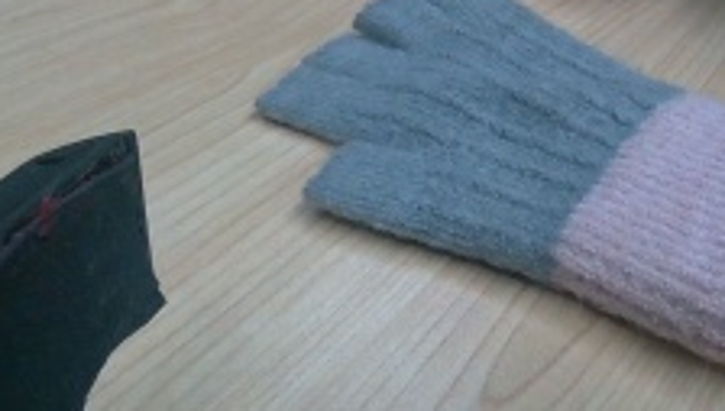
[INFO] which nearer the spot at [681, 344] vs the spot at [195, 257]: the spot at [681, 344]
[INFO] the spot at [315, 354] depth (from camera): 15.2 centimeters
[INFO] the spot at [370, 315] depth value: 15.9 centimeters
